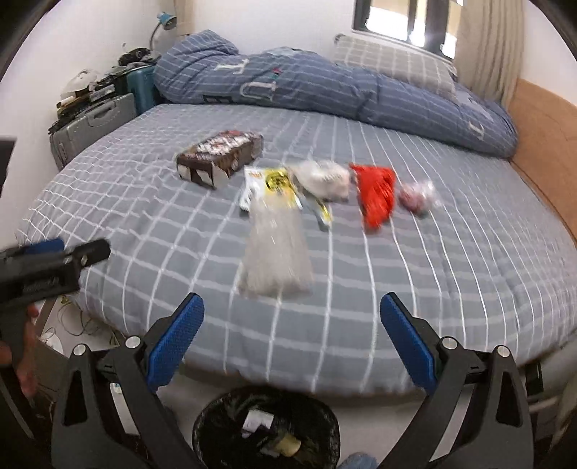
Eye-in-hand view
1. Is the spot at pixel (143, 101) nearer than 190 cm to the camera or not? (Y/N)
Y.
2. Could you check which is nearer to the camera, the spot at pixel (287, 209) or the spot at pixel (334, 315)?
The spot at pixel (334, 315).
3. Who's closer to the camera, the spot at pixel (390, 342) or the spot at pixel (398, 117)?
The spot at pixel (390, 342).
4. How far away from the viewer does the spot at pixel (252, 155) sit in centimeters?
40.2 cm.
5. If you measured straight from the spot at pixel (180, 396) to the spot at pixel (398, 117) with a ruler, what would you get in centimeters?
124.0 cm.
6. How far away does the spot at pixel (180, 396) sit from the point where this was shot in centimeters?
48.9 cm.
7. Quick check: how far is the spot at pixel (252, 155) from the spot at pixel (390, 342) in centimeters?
37.9 cm.
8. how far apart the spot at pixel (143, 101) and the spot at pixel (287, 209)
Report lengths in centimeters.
110.8 cm.
